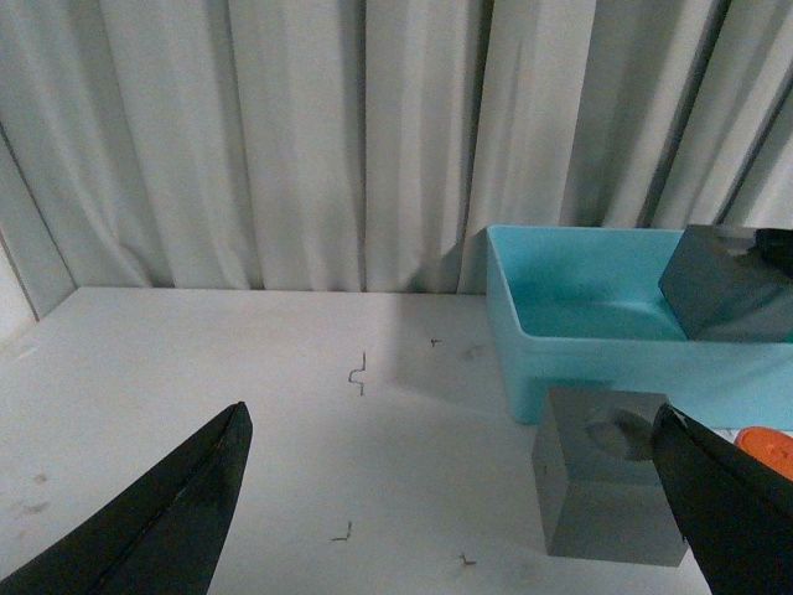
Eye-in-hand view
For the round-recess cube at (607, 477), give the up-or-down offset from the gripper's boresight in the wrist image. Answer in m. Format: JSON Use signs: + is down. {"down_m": 0.177}
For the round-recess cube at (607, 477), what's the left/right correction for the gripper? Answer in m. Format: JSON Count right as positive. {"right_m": 0.123}
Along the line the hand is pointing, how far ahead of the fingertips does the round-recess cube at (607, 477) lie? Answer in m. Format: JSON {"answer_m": 0.134}
